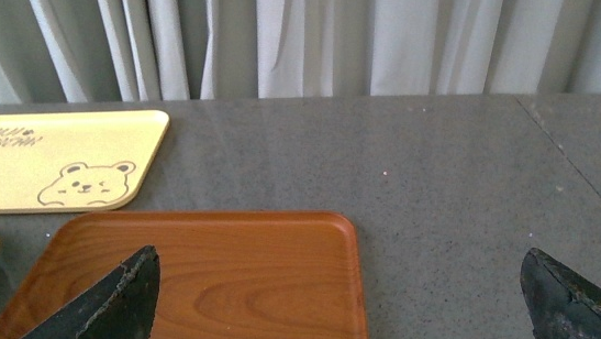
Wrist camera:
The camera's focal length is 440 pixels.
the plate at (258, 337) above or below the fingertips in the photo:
below
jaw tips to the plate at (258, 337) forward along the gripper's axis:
15.7 centimetres
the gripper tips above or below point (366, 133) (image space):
below
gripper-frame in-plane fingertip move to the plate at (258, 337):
left by 4.5 centimetres and down by 22.8 centimetres
